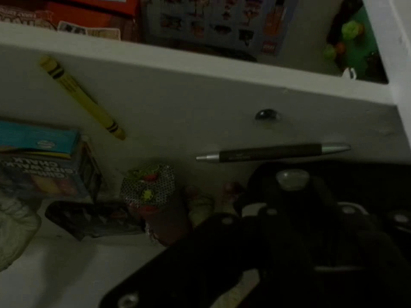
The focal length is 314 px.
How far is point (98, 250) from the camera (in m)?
0.515
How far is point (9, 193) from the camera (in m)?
0.308
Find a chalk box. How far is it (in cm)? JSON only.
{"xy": [34, 171], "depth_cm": 26.4}
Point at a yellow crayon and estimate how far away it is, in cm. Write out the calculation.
Pixel: (83, 99)
Edge pixels: (42, 57), (124, 138)
Apparent size = sqrt((124 - 42)**2 + (138 - 57)**2) = 115 px
Real size ~ 8.4 cm
Depth = focal length * real size / apparent size = 314 * 8.4 / 115 = 22.9 cm
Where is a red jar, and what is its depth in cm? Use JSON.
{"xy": [148, 184], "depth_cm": 27.5}
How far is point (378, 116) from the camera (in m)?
0.242
